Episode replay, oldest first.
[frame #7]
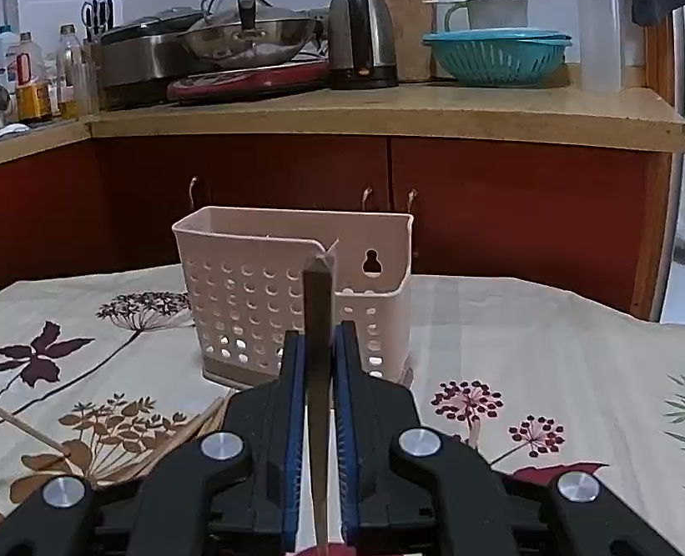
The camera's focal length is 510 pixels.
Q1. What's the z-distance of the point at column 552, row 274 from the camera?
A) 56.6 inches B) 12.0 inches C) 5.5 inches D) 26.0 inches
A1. D

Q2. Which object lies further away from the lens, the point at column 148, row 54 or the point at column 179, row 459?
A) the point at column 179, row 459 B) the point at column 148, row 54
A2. B

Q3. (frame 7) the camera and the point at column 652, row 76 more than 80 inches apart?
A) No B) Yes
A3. A

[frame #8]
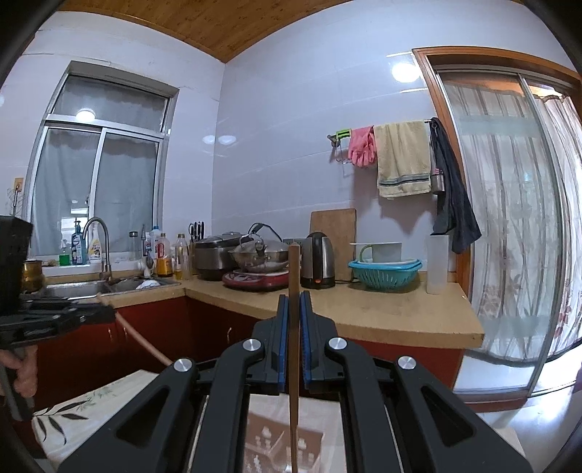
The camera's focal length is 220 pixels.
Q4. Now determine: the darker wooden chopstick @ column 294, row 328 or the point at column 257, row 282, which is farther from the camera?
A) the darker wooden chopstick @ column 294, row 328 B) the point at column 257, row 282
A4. B

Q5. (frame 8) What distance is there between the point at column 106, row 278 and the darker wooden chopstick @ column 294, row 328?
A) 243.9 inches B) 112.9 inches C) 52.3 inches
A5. C

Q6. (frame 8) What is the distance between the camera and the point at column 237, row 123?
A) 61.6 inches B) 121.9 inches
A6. A

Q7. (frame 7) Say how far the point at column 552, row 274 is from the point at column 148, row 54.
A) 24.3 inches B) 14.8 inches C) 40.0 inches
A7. C

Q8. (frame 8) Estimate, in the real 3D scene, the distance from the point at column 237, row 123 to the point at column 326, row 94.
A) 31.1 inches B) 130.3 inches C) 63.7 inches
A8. A

